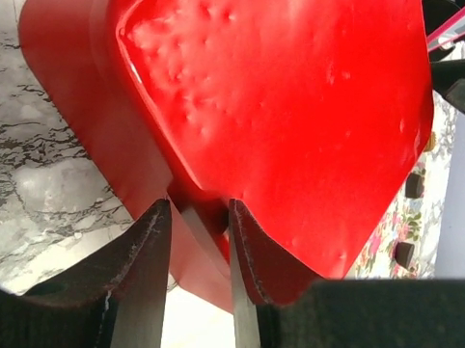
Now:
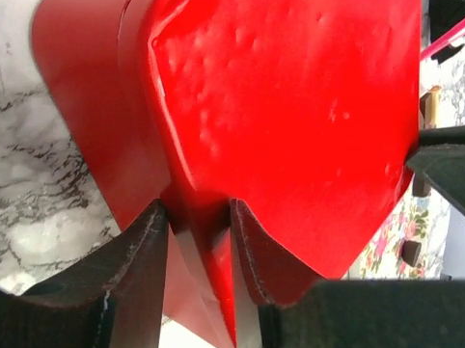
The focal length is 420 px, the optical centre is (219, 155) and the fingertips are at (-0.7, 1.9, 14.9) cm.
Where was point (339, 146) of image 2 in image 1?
[341, 110]
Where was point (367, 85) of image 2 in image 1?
[364, 40]
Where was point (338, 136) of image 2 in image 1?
[340, 97]
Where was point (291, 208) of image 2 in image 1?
[300, 178]
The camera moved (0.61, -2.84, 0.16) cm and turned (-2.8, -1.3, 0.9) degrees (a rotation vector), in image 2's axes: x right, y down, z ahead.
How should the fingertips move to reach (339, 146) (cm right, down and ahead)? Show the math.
Same point in image 1: (341, 110)
Lens distortion: small
Corrected for the turn = (341, 110) rotated by (2.8, 1.3, -0.9) degrees = (351, 87)
Disparity in y = 87 - 146 = -59 px
Pixels from centre = 87 - 155 = -68 px
Depth = (focal length × move down - pixels from centre × move ahead) / disparity = (420 × (-2.84) - (-68) × 0.16) / (-59) = (-1192.8 - (-10.88)) / (-59) = -1181.92 / (-59) = 20.0 cm
Right of the camera = (x - centre x) × depth / focal length = (339 - 219) × 20.0 / 420 = 5.7 cm
Down from the camera = (y - centre y) × depth / focal length = (146 - 155) × 20.0 / 420 = -0.4 cm
Offset = (right, down, depth) - fingertips = (5.7, -0.4, 20.0) - (-0.7, 1.9, 14.9) = (6.4, -2.3, 5.1) cm
Is that point where the fingertips would close? no
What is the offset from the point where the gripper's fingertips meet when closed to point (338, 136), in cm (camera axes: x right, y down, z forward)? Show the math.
Same point in image 1: (340, 97)
Lens distortion: small
Corrected for the turn = (340, 97) rotated by (2.8, 1.3, -0.9) degrees = (350, 73)
Disparity in y = 73 - 136 = -63 px
Pixels from centre = 73 - 155 = -82 px
Depth = (focal length × move down - pixels from centre × move ahead) / disparity = (420 × (-2.84) - (-82) × 0.16) / (-63) = (-1192.8 - (-13.12)) / (-63) = -1179.68 / (-63) = 18.7 cm
Right of the camera = (x - centre x) × depth / focal length = (338 - 219) × 18.7 / 420 = 5.3 cm
Down from the camera = (y - centre y) × depth / focal length = (136 - 155) × 18.7 / 420 = -0.8 cm
Offset = (right, down, depth) - fingertips = (5.3, -0.8, 18.7) - (-0.7, 1.9, 14.9) = (6.0, -2.7, 3.8) cm
Is that point where the fingertips would close? no
